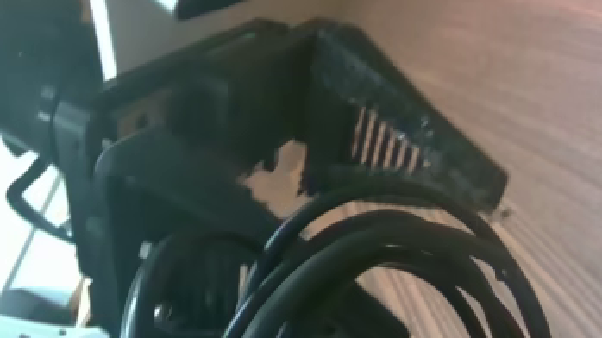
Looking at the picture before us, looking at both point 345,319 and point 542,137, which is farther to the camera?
point 542,137

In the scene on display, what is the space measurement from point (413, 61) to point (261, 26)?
0.418 meters

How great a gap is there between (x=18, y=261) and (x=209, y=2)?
265.0cm

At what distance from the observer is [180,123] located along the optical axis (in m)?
0.172

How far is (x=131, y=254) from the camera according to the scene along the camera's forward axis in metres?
0.134

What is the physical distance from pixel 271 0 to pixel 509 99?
1.589 ft

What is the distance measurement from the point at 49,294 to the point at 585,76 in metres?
2.567

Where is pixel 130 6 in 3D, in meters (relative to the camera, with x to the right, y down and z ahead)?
(-0.052, -0.050, 0.169)

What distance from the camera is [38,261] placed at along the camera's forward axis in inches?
96.32

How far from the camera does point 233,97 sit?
171 mm

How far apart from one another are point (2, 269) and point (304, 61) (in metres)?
2.687

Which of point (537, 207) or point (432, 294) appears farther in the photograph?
point (432, 294)

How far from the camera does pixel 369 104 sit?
195 millimetres

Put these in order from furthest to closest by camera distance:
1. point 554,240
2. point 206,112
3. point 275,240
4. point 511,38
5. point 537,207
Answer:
point 511,38, point 537,207, point 554,240, point 206,112, point 275,240

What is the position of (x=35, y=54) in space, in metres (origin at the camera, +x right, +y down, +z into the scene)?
(-0.091, -0.040, 0.185)

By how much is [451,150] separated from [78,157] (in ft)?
0.373

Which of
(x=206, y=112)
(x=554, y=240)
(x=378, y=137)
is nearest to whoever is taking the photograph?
(x=206, y=112)

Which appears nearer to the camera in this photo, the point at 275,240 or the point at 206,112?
the point at 275,240

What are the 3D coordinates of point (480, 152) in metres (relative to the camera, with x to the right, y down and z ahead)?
(0.054, -0.005, 0.182)

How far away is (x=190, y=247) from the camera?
12.0 centimetres

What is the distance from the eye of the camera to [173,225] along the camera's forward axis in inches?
5.00

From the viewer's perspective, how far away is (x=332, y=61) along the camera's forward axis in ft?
0.647

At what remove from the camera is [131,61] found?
0.572 feet
